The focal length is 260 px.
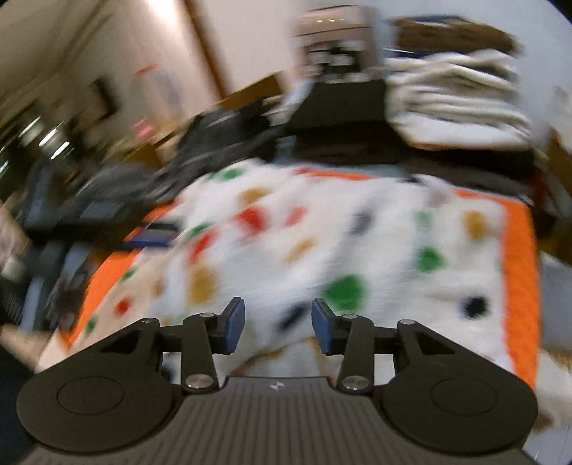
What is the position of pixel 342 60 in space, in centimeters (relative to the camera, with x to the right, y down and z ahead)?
(22.2, -60.1, 73.2)

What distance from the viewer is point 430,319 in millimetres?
221

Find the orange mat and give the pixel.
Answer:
(518, 272)

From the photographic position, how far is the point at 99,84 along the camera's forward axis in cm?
273.0

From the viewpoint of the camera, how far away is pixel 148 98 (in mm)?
2643

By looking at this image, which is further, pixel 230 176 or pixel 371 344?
pixel 230 176

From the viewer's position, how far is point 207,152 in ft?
1.73

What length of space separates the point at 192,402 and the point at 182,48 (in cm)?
307.1

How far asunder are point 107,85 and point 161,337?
13.633ft

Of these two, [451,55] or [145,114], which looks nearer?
[451,55]

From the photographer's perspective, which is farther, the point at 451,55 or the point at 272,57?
the point at 272,57

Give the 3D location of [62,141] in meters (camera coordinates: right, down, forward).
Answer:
(-3.958, -1.791, 3.443)

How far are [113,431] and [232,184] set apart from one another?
1.221ft

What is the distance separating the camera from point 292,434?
0.04 m

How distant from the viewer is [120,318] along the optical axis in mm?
366

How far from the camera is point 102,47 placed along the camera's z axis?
87.76 inches

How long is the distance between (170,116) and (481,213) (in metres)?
3.23

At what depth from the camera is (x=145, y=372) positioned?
0.05 metres
